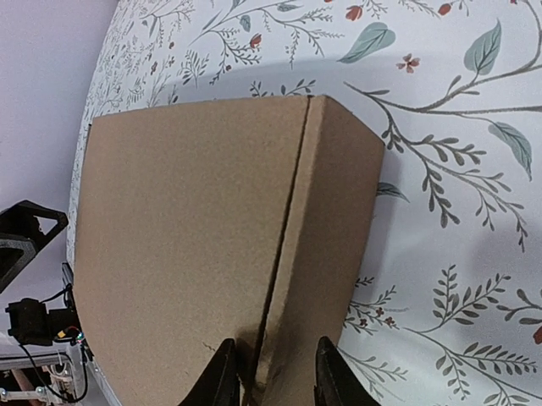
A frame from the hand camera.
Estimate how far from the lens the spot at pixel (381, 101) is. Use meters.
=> 0.126
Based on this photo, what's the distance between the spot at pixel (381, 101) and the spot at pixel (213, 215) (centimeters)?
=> 9.3
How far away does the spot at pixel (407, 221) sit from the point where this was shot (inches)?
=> 4.6
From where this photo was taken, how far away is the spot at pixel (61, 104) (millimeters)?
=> 537
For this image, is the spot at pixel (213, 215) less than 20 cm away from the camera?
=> Yes.
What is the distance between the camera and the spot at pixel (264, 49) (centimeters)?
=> 17.9
